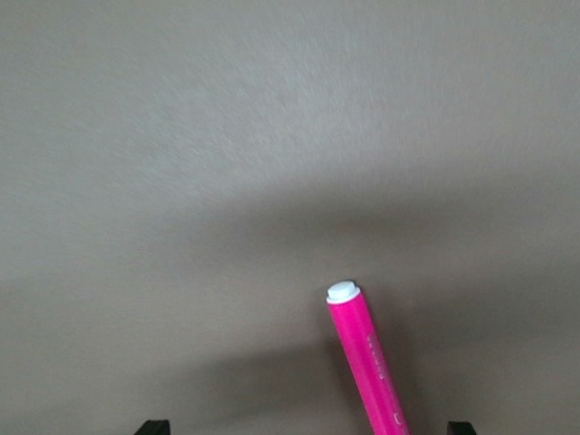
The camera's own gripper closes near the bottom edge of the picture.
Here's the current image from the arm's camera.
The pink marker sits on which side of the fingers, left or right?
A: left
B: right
B

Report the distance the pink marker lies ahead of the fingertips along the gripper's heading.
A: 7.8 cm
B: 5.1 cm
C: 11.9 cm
B

